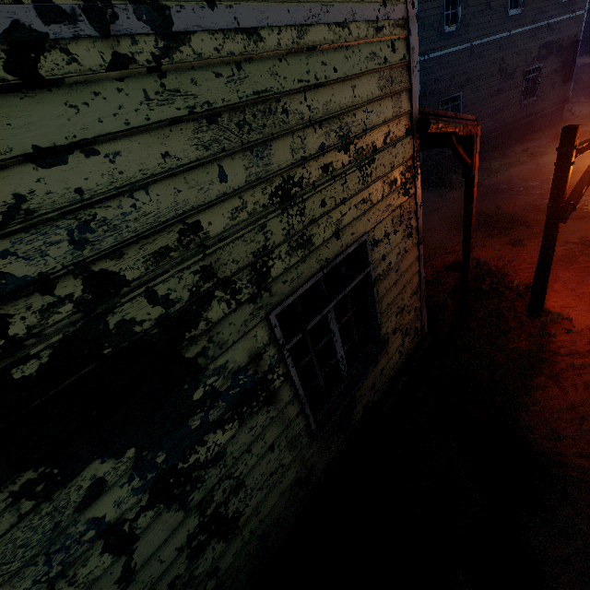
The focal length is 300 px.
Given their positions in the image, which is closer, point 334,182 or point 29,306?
point 29,306

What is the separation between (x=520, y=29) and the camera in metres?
13.8

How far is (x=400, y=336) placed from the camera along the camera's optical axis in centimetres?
413

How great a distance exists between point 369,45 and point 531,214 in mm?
9716

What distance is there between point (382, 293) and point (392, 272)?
0.32 meters

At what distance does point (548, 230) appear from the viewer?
16.2 feet

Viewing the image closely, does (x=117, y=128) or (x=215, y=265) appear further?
(x=215, y=265)

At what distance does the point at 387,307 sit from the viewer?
12.0 ft

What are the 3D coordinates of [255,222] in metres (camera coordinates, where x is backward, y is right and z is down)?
(-1.93, -0.26, -0.47)

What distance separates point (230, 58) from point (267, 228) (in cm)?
94

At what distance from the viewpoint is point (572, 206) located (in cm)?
458

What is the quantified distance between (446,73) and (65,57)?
1629 centimetres

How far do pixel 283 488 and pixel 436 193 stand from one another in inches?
535

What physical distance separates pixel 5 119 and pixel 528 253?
969cm

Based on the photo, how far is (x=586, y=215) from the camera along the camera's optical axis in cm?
845

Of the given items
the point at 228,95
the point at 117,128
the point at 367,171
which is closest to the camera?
the point at 117,128

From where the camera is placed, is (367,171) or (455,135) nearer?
(367,171)

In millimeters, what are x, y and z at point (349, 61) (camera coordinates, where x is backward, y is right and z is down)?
(-2305, 429, -1826)

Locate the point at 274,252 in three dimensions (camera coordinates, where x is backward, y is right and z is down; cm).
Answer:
(-212, -15, -31)

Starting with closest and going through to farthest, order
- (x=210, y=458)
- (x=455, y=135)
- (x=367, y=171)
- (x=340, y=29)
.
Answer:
(x=210, y=458) → (x=340, y=29) → (x=367, y=171) → (x=455, y=135)

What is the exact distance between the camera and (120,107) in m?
1.29

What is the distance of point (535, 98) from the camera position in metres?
15.8

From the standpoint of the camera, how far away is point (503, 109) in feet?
49.7
